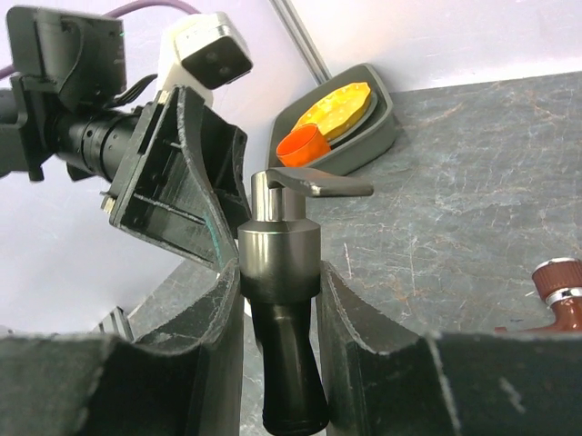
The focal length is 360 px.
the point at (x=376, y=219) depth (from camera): 492 millimetres.
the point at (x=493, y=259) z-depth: 351 millimetres.
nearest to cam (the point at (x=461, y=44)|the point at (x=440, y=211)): The point at (x=440, y=211).
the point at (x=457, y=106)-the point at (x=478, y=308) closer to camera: The point at (x=478, y=308).
